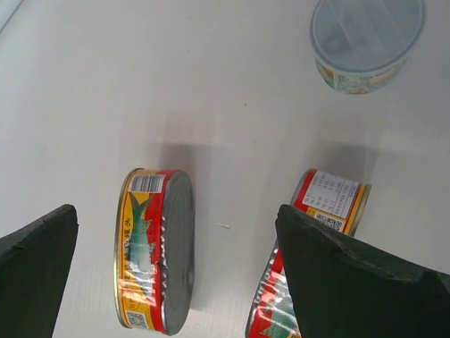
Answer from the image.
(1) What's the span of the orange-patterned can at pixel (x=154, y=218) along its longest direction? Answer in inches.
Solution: ~5.3 in
